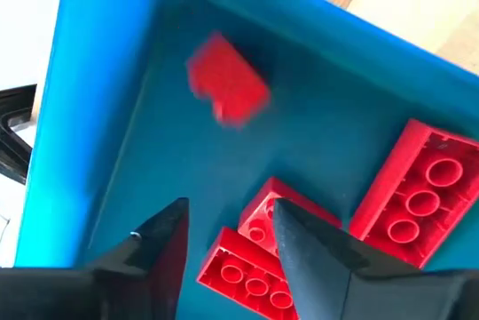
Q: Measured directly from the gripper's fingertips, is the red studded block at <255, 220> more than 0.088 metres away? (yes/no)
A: no
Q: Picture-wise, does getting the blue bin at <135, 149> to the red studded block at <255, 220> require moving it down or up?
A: down
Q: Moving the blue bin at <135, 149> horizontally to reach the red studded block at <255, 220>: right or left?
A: right
